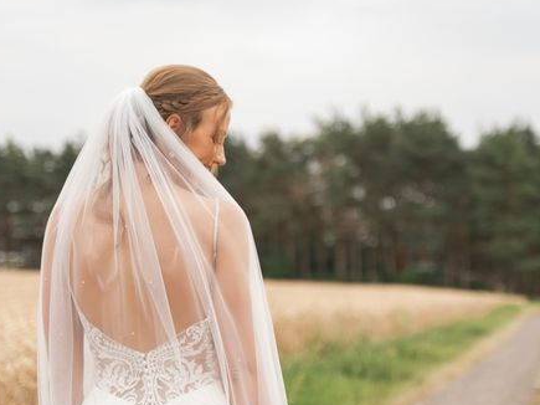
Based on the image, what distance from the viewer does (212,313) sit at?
268 centimetres

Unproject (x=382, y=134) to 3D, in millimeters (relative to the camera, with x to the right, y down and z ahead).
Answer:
(9295, -5567, 64045)

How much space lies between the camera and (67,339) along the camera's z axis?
9.72ft

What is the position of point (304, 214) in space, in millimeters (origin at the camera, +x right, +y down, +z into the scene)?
(2845, 960, 63982)

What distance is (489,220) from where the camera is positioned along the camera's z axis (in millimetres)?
62246

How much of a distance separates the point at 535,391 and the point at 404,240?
5273 cm

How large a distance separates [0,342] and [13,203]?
153ft

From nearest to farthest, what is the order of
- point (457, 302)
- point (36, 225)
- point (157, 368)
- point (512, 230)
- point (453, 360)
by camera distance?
1. point (157, 368)
2. point (453, 360)
3. point (457, 302)
4. point (36, 225)
5. point (512, 230)

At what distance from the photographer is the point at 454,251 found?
2580 inches

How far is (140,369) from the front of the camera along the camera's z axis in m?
2.61

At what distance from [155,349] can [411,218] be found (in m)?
61.2

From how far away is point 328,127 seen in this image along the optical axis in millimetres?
66521

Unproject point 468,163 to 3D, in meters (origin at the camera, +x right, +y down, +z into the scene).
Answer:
(16.26, -3.20, 63.50)

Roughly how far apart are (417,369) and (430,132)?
51494mm

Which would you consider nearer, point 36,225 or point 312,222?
point 36,225

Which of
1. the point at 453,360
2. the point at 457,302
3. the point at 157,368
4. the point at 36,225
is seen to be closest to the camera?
the point at 157,368

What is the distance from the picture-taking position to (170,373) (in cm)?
261

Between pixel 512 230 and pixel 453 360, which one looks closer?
pixel 453 360

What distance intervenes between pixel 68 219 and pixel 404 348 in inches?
502

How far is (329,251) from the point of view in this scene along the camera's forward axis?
67285 millimetres

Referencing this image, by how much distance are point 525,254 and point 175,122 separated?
62.4m

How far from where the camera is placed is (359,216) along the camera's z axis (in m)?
64.2

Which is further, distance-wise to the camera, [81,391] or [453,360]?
[453,360]
